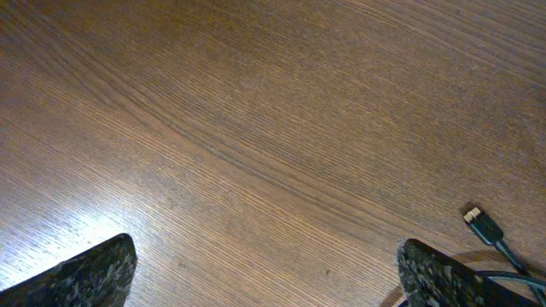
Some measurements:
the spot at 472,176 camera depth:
212 millimetres
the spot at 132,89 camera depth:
255 millimetres
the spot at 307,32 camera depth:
238 millimetres
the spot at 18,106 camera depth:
269 millimetres
